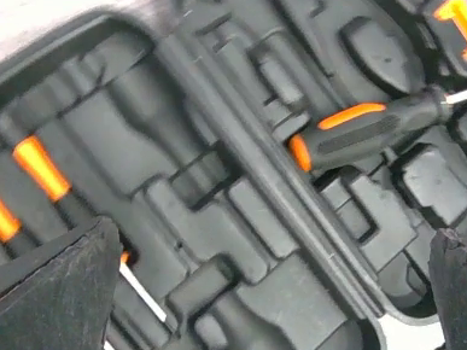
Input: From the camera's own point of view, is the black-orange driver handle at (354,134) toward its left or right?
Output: right
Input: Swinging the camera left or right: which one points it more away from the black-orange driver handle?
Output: left
